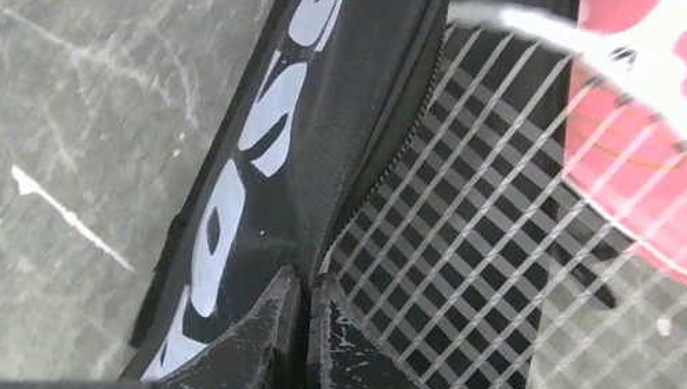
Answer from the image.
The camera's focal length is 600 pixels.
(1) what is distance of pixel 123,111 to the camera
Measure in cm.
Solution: 36.6 cm
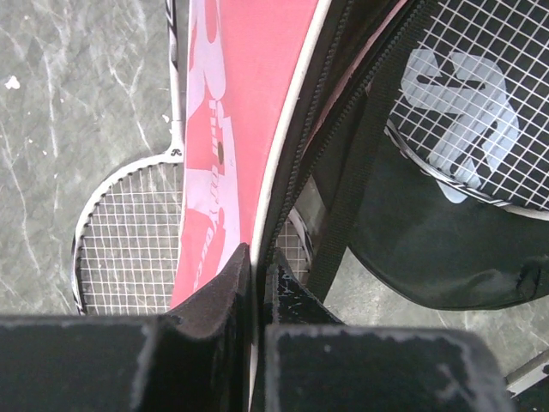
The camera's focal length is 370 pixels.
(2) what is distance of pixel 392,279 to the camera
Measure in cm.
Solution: 25.8 cm
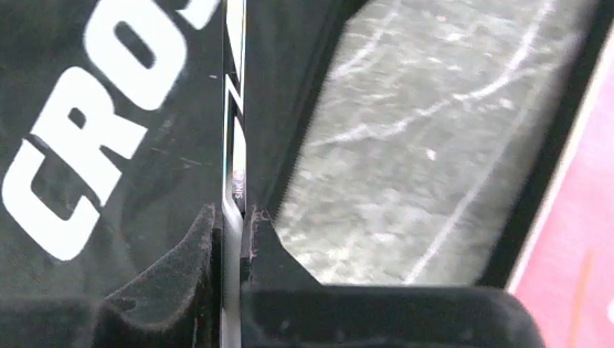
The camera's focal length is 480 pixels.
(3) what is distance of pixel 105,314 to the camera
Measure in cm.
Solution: 3.3 cm
